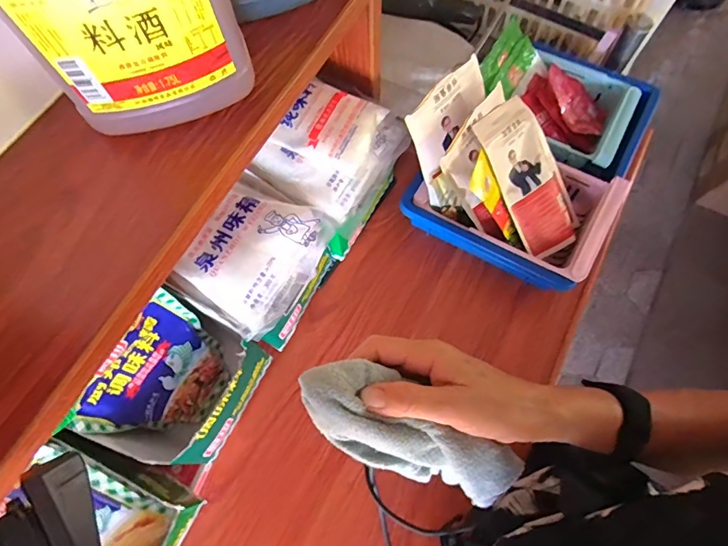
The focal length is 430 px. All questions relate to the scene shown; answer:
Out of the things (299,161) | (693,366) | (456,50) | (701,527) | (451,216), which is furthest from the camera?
(693,366)

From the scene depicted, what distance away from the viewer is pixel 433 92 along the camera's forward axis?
19.69 inches

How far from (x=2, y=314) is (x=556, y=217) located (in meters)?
0.57

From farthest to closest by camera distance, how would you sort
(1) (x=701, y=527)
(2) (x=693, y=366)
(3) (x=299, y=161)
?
(2) (x=693, y=366), (3) (x=299, y=161), (1) (x=701, y=527)

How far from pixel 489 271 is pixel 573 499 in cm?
34.2

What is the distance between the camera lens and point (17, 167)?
350 mm

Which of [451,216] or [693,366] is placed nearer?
[451,216]

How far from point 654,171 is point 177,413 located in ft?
4.72

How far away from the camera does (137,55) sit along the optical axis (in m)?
0.29

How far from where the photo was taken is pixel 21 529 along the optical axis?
0.23m

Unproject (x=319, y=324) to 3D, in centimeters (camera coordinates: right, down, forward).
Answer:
(-5.9, 6.9, 58.2)

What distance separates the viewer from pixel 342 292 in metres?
0.60

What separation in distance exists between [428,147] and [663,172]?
45.40 inches

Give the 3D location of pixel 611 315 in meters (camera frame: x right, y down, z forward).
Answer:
(0.774, 0.132, 1.361)

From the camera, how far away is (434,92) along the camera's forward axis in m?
0.50

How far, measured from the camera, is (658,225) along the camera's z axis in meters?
1.46

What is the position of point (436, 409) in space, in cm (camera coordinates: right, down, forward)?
(4.5, 8.5, 27.0)

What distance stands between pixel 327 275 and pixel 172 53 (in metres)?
0.34

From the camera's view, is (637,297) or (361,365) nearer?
(361,365)

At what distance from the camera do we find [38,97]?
35.6 cm

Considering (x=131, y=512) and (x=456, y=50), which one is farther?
(x=456, y=50)

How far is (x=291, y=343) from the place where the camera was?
57.5 cm

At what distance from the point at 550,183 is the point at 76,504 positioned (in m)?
0.56
